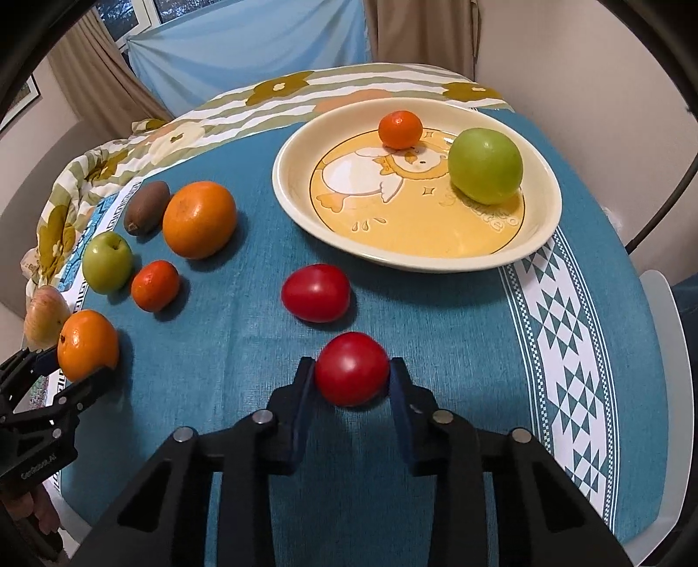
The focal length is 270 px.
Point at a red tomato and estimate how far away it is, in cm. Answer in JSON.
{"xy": [351, 374], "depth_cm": 10.3}
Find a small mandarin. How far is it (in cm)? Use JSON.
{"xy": [399, 129], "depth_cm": 17.6}
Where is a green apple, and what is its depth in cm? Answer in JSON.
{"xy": [484, 165], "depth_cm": 13.2}
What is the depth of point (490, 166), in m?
0.131
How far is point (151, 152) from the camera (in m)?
0.707
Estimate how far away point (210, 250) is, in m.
0.161
